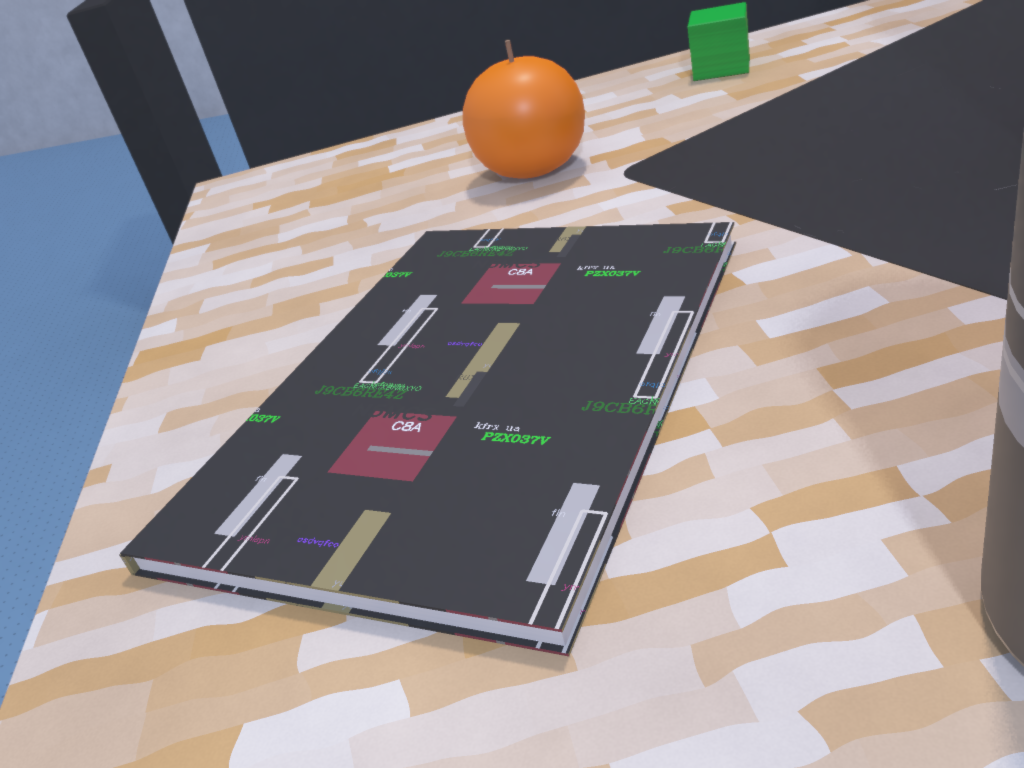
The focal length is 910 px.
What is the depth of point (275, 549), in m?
0.253
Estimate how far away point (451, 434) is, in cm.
28.0
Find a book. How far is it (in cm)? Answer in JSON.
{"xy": [457, 436], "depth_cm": 27.9}
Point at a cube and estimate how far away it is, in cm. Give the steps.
Position in the image: (719, 42)
Edges: (689, 44), (748, 38)
Span in pixels = sqrt((748 - 689)^2 + (44 - 38)^2) = 59 px
Actual span: about 3.3 cm
Depth = focal length * actual span / span in pixels = 910 * 3.3 / 59 = 50.9 cm
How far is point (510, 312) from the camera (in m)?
0.336
